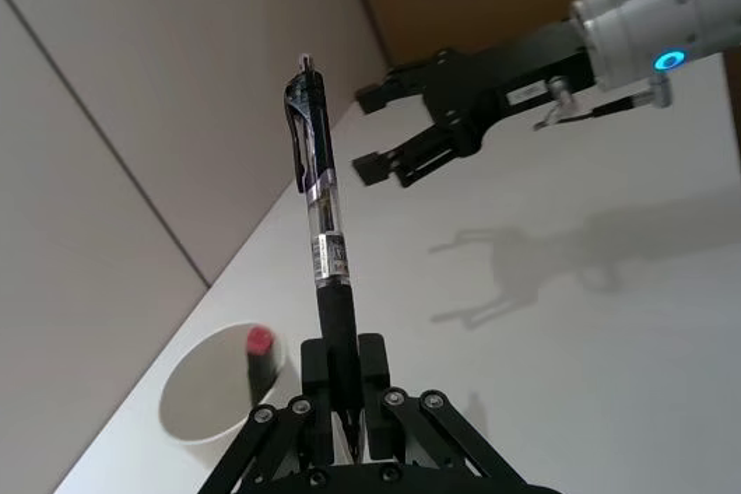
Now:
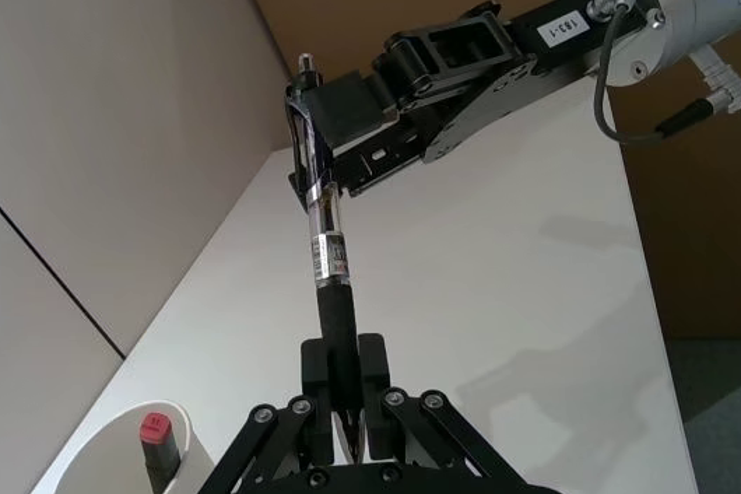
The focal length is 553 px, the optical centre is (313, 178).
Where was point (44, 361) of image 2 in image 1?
[140, 281]
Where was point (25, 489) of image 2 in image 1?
[120, 391]
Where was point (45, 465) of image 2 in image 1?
[137, 373]
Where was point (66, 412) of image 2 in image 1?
[156, 329]
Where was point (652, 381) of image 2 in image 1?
out of view
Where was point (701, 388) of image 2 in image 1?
out of view
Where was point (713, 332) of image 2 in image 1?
out of view
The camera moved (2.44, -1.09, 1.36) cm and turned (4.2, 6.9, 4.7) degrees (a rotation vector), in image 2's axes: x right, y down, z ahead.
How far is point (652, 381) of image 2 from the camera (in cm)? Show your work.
Match in image 1: out of view, so can't triangulate
Depth: about 37.0 cm
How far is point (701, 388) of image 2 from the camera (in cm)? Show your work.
Match in image 1: out of view, so can't triangulate
Depth: about 97.6 cm
